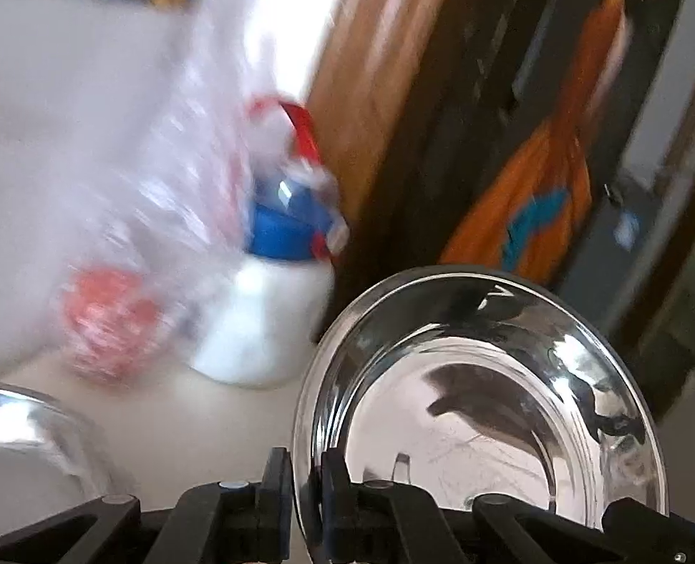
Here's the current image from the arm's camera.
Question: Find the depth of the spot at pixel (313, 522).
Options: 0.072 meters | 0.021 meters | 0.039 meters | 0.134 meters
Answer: 0.134 meters

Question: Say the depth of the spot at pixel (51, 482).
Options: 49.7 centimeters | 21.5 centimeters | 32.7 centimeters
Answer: 21.5 centimeters

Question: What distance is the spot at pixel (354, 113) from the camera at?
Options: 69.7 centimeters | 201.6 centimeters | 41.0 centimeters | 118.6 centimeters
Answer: 41.0 centimeters

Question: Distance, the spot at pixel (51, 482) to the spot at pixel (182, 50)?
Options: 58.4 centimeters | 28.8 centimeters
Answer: 28.8 centimeters

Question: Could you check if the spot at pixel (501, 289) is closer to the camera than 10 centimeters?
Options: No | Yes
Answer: No

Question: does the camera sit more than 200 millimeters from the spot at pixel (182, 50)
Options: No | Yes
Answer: Yes

